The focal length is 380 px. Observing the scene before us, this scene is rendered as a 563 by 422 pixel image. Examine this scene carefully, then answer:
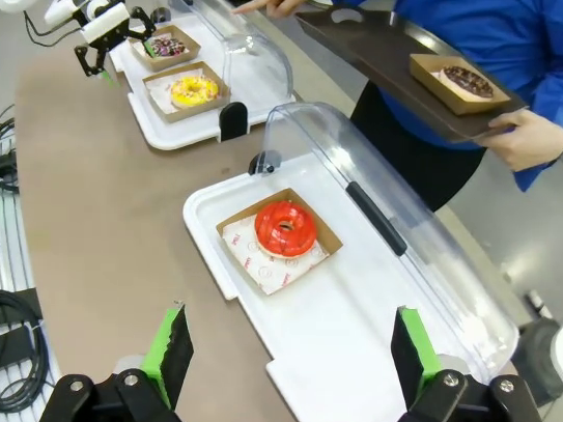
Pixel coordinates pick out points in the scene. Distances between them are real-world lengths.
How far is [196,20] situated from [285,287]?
2.479 ft

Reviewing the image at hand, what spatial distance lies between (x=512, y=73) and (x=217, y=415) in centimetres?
71.3

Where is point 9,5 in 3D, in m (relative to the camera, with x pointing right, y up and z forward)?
(-0.423, 0.320, 0.409)

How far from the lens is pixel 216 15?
1.903 feet

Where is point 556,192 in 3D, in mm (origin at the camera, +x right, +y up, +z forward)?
(1976, 137, 2194)

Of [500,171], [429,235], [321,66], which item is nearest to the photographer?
[429,235]

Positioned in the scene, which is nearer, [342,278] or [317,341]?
[317,341]

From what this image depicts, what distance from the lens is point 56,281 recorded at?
0.475 meters

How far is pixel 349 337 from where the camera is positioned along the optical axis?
1.614 ft

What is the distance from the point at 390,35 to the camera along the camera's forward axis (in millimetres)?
596

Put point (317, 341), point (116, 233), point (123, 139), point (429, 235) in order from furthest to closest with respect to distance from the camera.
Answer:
point (123, 139) → point (116, 233) → point (317, 341) → point (429, 235)

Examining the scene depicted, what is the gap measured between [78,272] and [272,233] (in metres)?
0.292

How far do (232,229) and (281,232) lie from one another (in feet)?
0.248

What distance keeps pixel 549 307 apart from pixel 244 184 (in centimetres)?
194.8

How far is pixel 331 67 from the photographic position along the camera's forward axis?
2479 mm

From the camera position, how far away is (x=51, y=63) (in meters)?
0.759

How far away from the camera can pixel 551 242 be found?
191.7 centimetres

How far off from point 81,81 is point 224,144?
39.0 cm

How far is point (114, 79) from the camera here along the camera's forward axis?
2.417ft

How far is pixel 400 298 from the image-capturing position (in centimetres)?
54.0

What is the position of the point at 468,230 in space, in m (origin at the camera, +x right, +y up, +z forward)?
(0.992, -0.104, 1.831)

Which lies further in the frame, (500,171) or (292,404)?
(500,171)

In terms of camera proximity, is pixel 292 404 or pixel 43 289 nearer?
pixel 292 404
